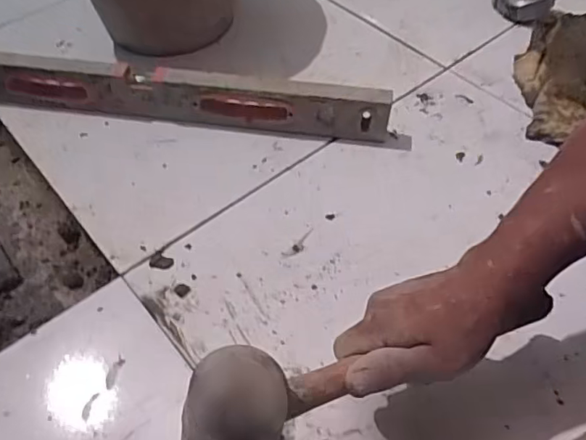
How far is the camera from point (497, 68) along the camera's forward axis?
714 millimetres

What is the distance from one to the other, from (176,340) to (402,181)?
11.68 inches

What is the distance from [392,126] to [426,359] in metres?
0.36

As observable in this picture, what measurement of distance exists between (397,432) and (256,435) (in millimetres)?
180

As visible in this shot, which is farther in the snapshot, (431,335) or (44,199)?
(44,199)

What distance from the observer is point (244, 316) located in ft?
1.59

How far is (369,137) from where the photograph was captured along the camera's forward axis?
62.2 cm

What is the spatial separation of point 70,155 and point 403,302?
44.0 cm

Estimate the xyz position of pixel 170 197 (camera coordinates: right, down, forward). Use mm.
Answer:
(-135, -25, 575)

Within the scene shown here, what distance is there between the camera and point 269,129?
2.063 feet

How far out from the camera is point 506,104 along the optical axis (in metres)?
0.67

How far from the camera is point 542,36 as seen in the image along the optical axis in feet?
2.22

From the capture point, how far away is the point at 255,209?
56.1 cm

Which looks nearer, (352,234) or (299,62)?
(352,234)

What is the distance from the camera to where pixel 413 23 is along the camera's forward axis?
0.78 m

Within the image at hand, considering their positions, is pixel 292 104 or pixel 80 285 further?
pixel 292 104

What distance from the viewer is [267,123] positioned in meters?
0.62

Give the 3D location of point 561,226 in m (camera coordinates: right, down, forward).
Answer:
(0.170, 0.004, 0.341)

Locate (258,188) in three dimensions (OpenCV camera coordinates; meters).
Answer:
(-0.038, -0.035, 0.582)

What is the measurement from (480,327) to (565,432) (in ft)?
0.52

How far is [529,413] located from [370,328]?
18.0 cm

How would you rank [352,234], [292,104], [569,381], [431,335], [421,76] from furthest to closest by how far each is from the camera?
1. [421,76]
2. [292,104]
3. [352,234]
4. [569,381]
5. [431,335]

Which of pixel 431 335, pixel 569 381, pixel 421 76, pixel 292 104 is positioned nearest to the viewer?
pixel 431 335
